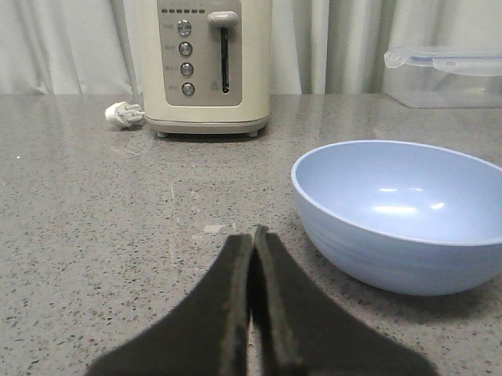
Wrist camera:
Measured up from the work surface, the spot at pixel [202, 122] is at 0.027 meters.
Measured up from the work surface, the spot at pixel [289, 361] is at 0.102 meters.
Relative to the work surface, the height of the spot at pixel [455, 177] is 0.042 meters.
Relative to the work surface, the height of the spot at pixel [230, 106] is 0.045 meters.
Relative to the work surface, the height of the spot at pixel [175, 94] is 0.057 meters.
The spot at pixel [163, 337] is 0.101 meters above the work surface.
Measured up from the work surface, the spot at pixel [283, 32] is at 0.100 meters.
